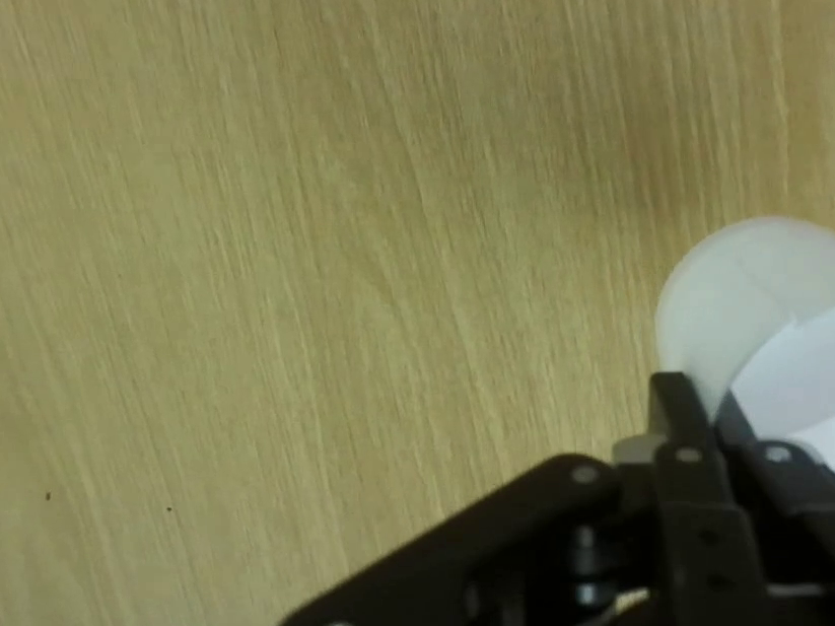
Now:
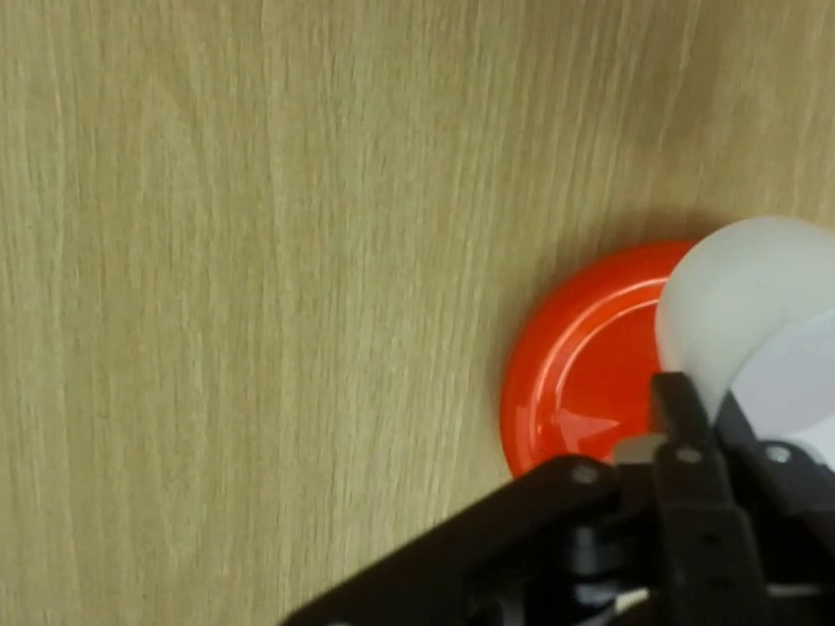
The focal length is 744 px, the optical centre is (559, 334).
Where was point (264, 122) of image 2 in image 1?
[442, 281]
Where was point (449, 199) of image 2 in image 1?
[606, 298]
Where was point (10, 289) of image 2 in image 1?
[292, 469]
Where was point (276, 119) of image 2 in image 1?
[451, 275]
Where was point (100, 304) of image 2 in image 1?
[356, 465]
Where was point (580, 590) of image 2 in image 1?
on the gripper
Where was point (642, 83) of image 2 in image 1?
[749, 141]
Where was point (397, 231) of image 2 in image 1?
[569, 339]
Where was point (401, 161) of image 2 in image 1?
[557, 278]
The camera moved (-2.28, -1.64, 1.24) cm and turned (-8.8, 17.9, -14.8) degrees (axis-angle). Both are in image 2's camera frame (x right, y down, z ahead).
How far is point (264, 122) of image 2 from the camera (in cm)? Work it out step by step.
Match in image 1: (442, 281)
Lens distortion: small
Corrected for the turn = (442, 281) rotated by (8.8, -17.9, 14.8) degrees = (215, 87)
Parallax in x = 215 - 264 = -49 px
Pixels from centre = 215 - 559 = -344 px
Depth = (focal length × move right - pixels from centre × move ahead) / parallax = (744 × (-2.28) - (-344) × 1.24) / (-49) = (-1696.32 - (-426.56)) / (-49) = -1269.76 / (-49) = 25.9 cm
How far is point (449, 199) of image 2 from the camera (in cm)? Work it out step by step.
Match in image 1: (606, 298)
Lens distortion: small
Corrected for the turn = (606, 298) rotated by (8.8, -17.9, 14.8) degrees = (394, 162)
Parallax in x = 394 - 449 = -55 px
Pixels from centre = 394 - 559 = -165 px
Depth = (focal length × move right - pixels from centre × move ahead) / parallax = (744 × (-2.28) - (-165) × 1.24) / (-55) = (-1696.32 - (-204.6)) / (-55) = -1491.72 / (-55) = 27.1 cm
